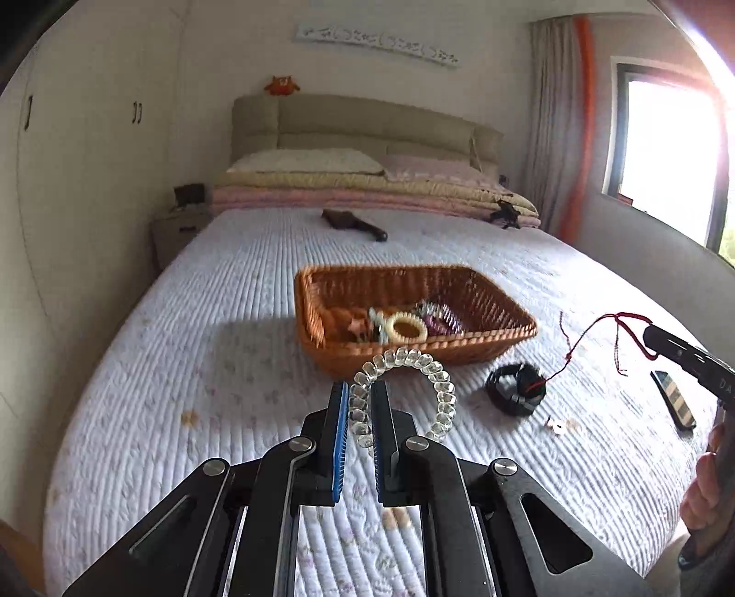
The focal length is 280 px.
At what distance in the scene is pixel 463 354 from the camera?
0.305 metres

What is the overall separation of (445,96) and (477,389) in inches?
83.61

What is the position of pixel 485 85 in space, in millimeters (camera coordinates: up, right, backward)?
(1776, 962, -1502)

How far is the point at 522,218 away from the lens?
4.382 ft

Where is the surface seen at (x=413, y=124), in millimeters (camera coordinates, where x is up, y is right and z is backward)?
(1230, 337, -1519)

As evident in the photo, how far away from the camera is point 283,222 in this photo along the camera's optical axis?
2.745 feet

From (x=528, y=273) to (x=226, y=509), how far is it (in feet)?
2.615

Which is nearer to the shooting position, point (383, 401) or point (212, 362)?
point (383, 401)

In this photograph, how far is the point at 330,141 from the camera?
1.462m

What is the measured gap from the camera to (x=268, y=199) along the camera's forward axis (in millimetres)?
1043

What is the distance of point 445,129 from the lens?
157.1 centimetres

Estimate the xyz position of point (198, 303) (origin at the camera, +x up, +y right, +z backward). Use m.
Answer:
(0.018, -0.259, -0.399)

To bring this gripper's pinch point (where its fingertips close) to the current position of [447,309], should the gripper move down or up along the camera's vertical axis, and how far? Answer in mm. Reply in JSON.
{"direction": "up", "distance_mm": 42}

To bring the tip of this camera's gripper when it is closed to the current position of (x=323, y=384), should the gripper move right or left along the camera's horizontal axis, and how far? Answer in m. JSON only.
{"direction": "left", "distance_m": 0.040}

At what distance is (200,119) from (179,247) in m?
0.883

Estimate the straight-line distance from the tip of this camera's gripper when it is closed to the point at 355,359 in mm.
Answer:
120

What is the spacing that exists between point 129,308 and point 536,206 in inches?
114.68

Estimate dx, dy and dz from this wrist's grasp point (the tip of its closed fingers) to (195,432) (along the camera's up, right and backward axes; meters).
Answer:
(-0.075, -0.155, -0.084)

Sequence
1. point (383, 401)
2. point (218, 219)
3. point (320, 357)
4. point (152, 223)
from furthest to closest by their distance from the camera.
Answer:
1. point (152, 223)
2. point (218, 219)
3. point (320, 357)
4. point (383, 401)

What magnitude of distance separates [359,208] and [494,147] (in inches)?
55.47

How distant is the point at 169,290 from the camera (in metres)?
0.425

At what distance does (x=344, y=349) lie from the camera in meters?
0.247

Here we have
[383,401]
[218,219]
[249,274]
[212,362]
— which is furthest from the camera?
[218,219]

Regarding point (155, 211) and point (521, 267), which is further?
point (155, 211)

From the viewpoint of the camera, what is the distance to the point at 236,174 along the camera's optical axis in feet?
3.238

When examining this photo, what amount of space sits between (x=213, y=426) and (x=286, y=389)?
0.085 m

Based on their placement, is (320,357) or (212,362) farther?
(212,362)
